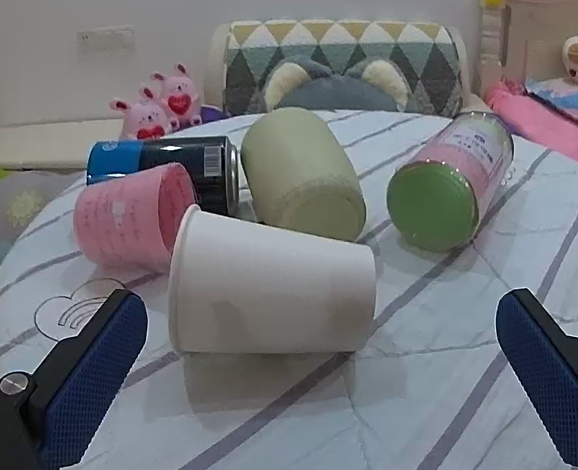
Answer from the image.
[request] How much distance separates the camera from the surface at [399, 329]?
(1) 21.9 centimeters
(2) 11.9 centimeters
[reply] 1
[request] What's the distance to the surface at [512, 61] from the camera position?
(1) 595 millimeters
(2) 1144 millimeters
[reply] 2
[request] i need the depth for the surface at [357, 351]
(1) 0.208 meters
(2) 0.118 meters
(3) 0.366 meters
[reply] 1
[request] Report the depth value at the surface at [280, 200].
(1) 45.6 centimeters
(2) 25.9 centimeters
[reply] 2
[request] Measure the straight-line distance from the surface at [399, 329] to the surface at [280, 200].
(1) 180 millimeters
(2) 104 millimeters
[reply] 2
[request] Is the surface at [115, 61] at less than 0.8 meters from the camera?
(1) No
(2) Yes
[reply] 1
